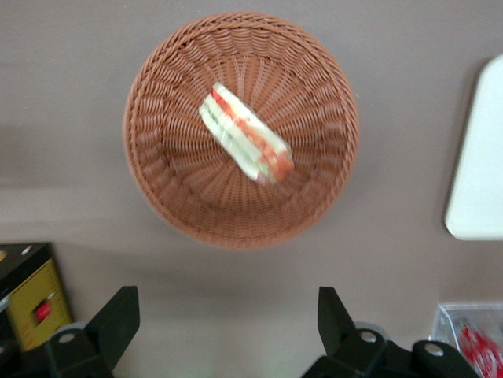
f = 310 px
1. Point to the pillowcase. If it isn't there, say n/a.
n/a
2. Give the pixel coordinates of a sandwich. If it isn't there, say n/a.
[245, 143]
